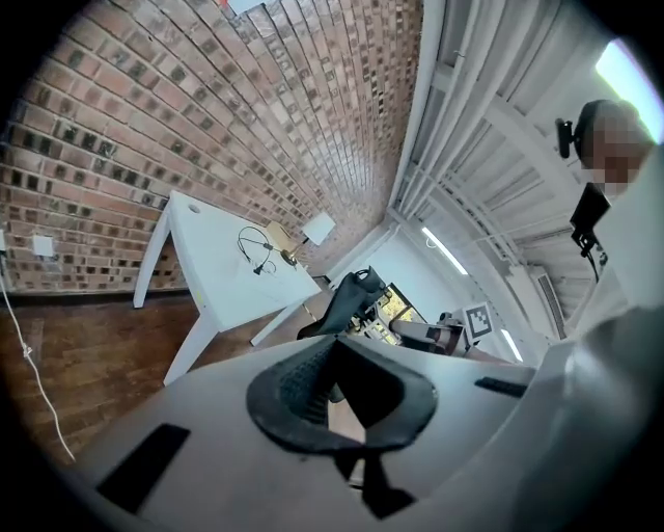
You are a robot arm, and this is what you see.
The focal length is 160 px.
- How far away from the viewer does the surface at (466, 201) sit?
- 172.9 centimeters or so.
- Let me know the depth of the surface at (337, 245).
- Around 291.2 centimeters.
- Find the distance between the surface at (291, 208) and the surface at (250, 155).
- About 54.9 centimeters apart.
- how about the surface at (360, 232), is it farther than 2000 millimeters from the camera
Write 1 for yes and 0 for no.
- 1
